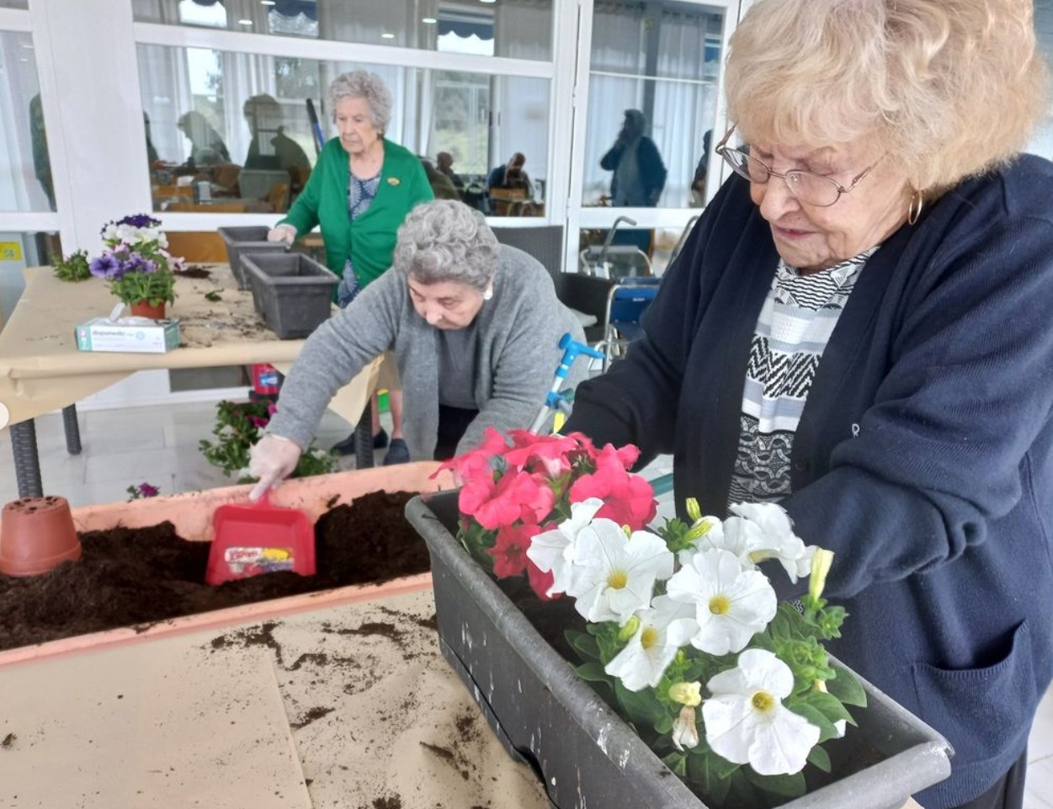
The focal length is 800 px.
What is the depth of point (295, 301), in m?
2.285
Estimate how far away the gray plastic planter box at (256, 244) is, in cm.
307.4
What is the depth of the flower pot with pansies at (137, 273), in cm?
243.6
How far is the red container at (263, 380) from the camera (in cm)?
312.7
